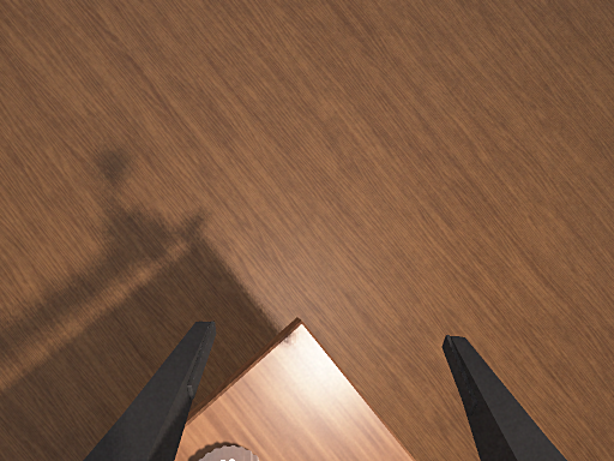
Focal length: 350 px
Operator: If I'm looking through this camera, how far away is the spot at pixel 157,16?
Options: 105.0 cm | 229.1 cm | 500.2 cm | 48.1 cm
Robot: 105.0 cm
Operator: Less than 200 cm from the camera: is that where the spot at pixel 603,101 is?
Options: No | Yes
Robot: Yes
Operator: Please report the distance between the lens and the spot at pixel 367,267.
Options: 104.7 cm | 50.6 cm
Robot: 104.7 cm
